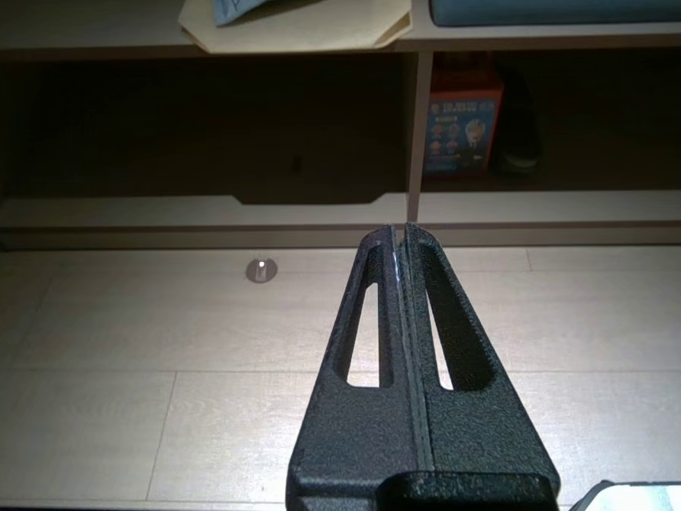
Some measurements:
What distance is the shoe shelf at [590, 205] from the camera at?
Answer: 88.2 centimeters
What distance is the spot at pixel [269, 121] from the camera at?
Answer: 105.6 centimeters
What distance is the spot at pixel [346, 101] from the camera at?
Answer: 107.5 centimeters
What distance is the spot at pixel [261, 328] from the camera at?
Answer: 86.4 centimeters
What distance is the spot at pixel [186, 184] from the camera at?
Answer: 97.1 centimeters
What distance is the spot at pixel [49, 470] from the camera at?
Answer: 75.6 centimeters
